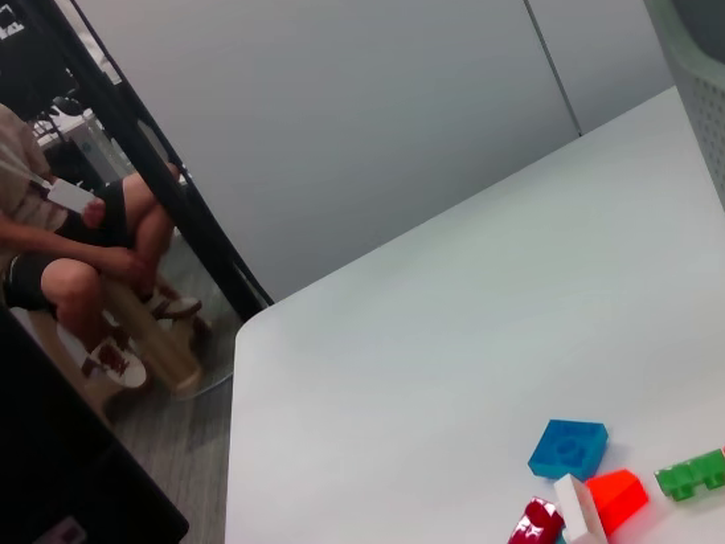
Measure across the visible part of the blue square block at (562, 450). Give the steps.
True size ≈ 3.5 cm
Edge pixels: (534, 449), (605, 453)
Apparent size = sqrt((605 - 534)^2 + (453 - 449)^2) = 71 px
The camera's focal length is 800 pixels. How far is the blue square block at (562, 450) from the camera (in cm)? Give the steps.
Distance = focal length * true size / apparent size = 800 * 3.5 / 71 = 39.4 cm
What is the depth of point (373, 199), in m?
0.840
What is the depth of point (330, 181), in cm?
82.8
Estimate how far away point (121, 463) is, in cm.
64.4
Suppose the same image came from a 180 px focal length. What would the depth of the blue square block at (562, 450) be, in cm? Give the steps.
Distance = focal length * true size / apparent size = 180 * 3.5 / 71 = 8.9 cm
